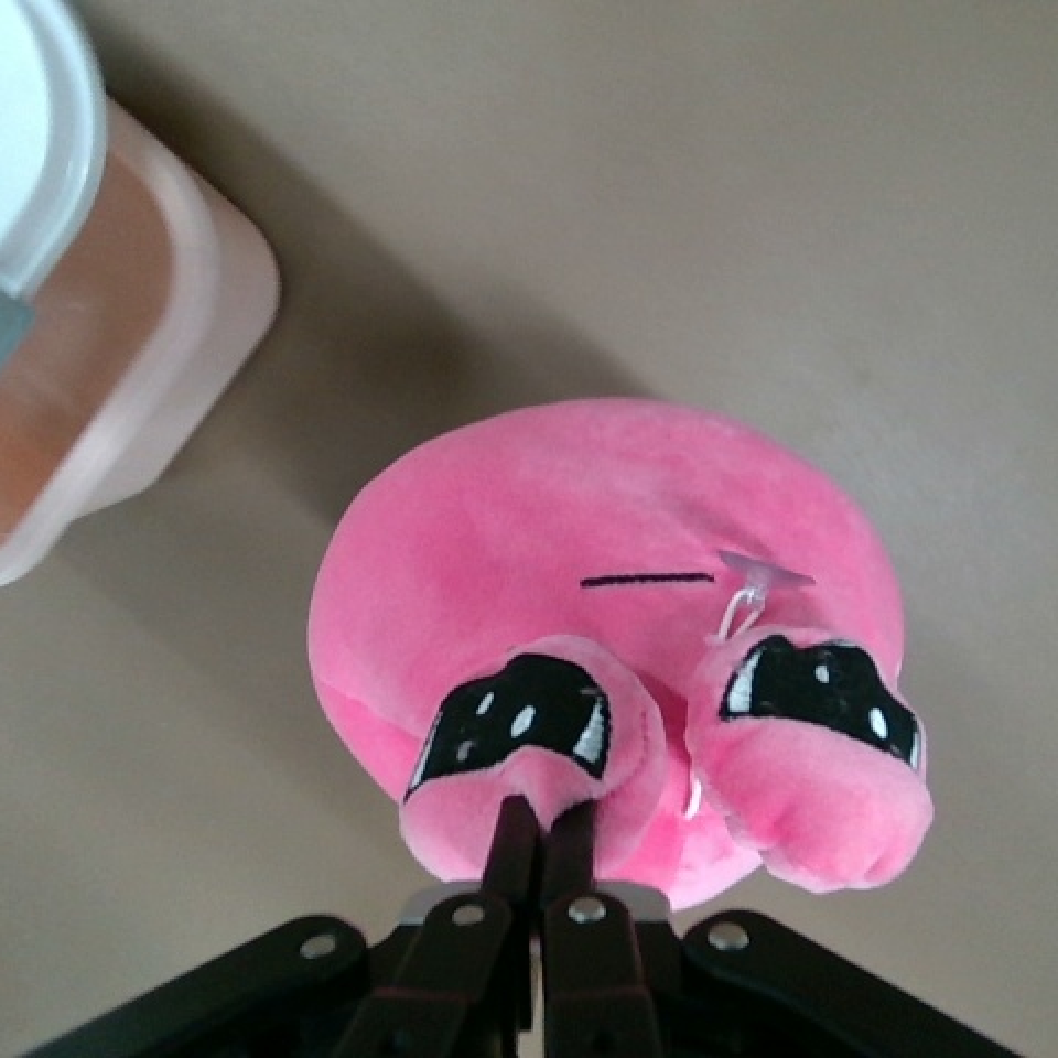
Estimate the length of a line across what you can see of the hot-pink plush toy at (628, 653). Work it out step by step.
Real size ≈ 15.3 cm
Edges: (318, 687), (901, 625)
Size in pixels = √((901 − 318)² + (687 − 625)²) = 586 px
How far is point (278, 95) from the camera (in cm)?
47.0
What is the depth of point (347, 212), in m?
0.481
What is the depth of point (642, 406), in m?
0.240
